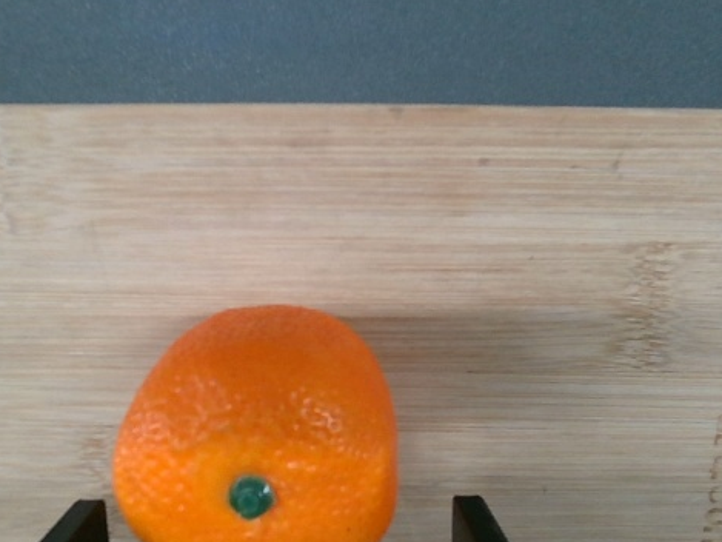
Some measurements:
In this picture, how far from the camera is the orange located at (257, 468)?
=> 11.5 cm, roughly.
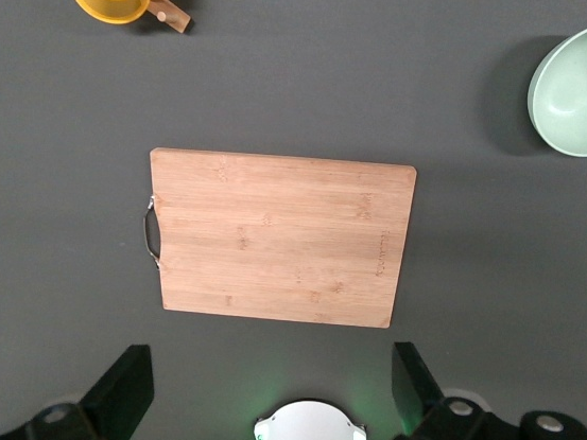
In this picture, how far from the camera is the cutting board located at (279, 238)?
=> 54.7 cm, roughly.
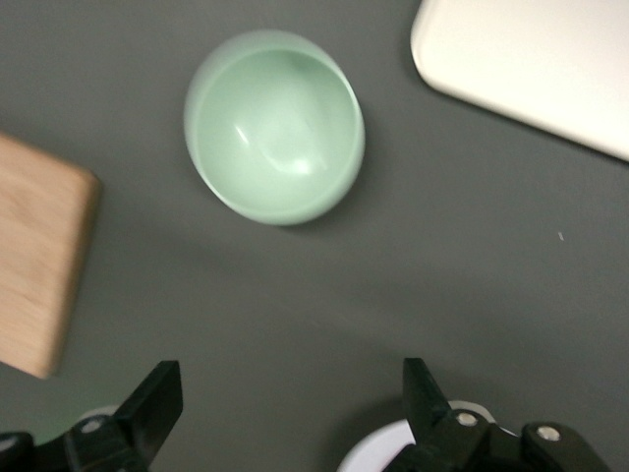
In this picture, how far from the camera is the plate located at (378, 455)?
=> 37.2 cm, roughly.
